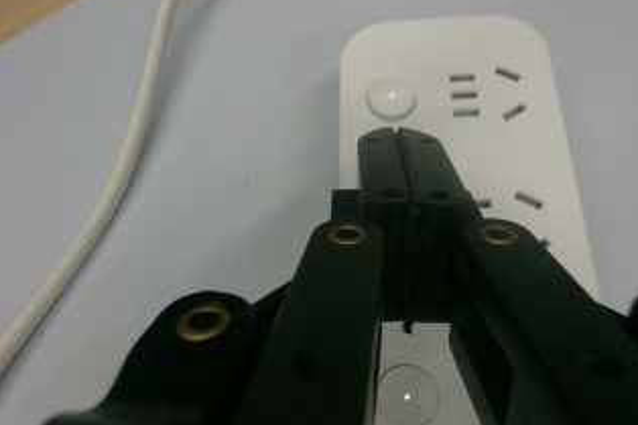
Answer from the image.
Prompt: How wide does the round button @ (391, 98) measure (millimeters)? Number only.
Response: 15

